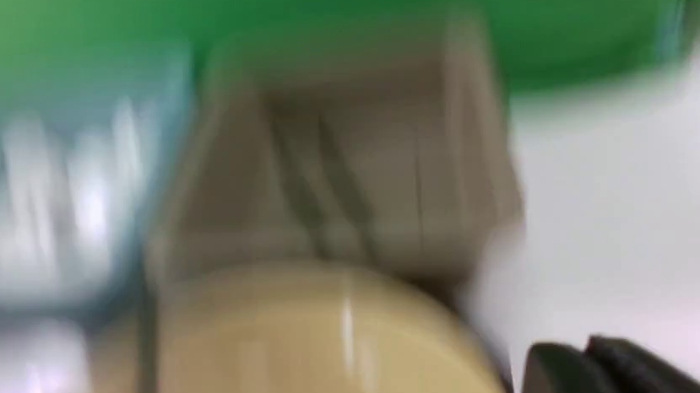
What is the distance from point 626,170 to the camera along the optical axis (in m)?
0.576

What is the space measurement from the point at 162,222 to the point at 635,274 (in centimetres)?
29.8

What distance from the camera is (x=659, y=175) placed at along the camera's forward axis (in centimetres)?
56.3

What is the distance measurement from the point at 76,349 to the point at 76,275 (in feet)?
0.200

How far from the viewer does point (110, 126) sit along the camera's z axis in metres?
0.699

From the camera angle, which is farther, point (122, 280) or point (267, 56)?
point (267, 56)

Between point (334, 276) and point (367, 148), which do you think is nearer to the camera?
point (334, 276)

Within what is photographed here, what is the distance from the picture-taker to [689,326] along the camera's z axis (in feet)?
1.477

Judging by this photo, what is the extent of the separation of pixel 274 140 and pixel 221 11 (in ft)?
0.402

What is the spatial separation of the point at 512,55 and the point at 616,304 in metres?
0.262

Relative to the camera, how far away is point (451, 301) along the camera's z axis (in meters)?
0.492

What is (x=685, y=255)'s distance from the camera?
0.495m

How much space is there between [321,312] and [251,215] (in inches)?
8.44

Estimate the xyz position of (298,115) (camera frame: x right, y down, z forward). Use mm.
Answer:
(-46, -71, 676)

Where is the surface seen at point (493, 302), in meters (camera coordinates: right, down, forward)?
(0.091, 0.067, 0.494)

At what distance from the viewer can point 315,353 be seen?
40.7 centimetres

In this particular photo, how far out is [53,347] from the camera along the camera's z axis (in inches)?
19.38

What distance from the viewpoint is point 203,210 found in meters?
0.532

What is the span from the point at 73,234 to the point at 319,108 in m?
0.234

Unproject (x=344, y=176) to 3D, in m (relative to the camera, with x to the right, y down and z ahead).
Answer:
(-0.005, -0.016, 0.633)
